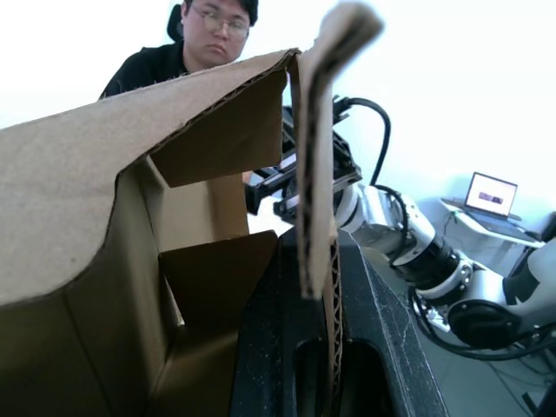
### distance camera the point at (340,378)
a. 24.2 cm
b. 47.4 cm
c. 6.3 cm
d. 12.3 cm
c

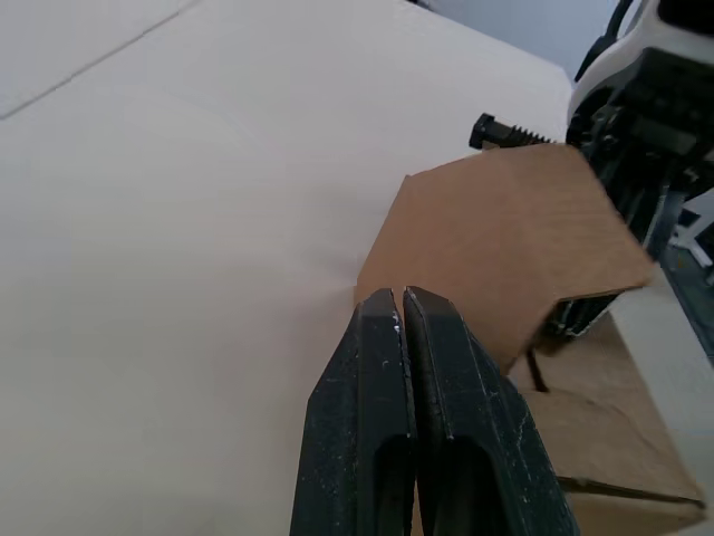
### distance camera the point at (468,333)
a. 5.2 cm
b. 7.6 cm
b

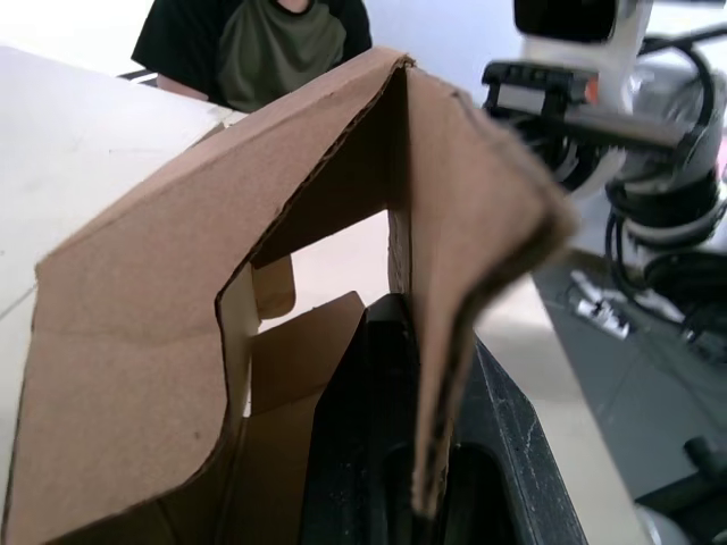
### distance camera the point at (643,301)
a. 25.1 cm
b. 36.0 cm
b

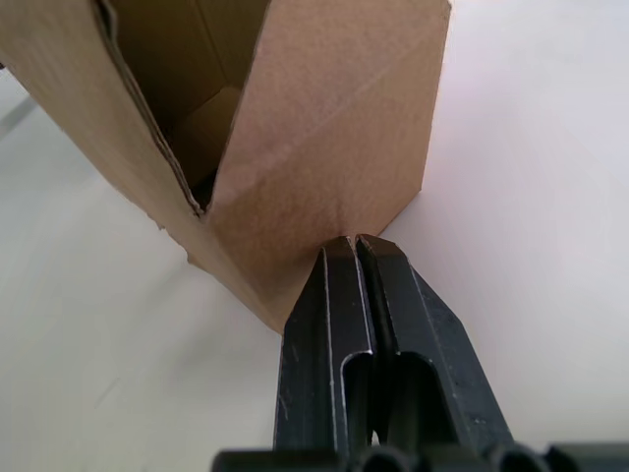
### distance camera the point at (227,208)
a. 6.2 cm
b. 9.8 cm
a

